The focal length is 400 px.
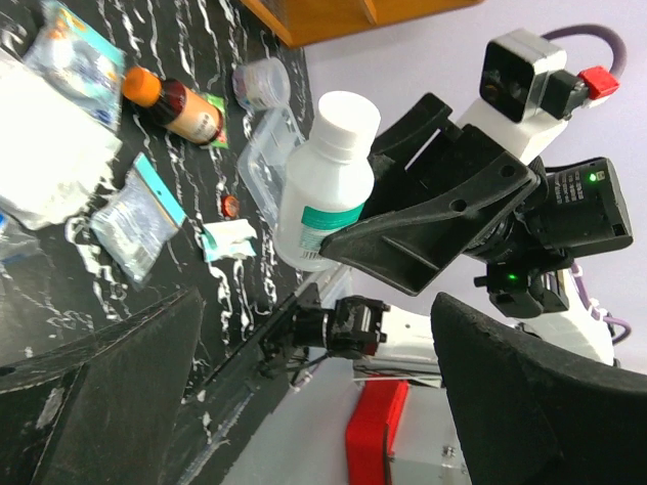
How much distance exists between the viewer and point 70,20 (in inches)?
11.41

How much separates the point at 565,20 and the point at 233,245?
60.6 cm

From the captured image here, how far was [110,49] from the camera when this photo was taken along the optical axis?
1.069 feet

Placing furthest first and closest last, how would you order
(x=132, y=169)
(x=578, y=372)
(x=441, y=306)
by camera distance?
(x=132, y=169)
(x=441, y=306)
(x=578, y=372)

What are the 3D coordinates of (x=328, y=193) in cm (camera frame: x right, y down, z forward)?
(0.2, -2.3, 18.7)

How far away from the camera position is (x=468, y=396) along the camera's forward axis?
106mm

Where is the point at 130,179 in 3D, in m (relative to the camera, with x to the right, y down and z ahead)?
(-0.170, -0.055, 0.350)

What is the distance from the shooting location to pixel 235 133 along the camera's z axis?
0.52 meters

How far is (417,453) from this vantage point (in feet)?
2.70

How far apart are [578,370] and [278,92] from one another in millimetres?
506

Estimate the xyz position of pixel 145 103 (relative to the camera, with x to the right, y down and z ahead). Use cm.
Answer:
(-15.4, -12.1, 34.6)

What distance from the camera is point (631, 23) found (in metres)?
0.59

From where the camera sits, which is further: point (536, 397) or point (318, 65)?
point (318, 65)

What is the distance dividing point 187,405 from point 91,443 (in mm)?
383

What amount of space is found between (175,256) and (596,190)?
0.37 meters

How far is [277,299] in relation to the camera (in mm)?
605

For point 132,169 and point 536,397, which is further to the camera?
point 132,169

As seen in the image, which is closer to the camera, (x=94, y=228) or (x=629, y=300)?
(x=94, y=228)

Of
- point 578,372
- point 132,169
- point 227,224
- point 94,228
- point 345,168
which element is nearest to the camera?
point 578,372

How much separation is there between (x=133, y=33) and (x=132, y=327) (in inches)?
14.40

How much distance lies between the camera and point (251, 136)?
0.55 meters

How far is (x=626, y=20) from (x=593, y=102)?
20.36 inches

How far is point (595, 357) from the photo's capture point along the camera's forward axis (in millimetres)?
445
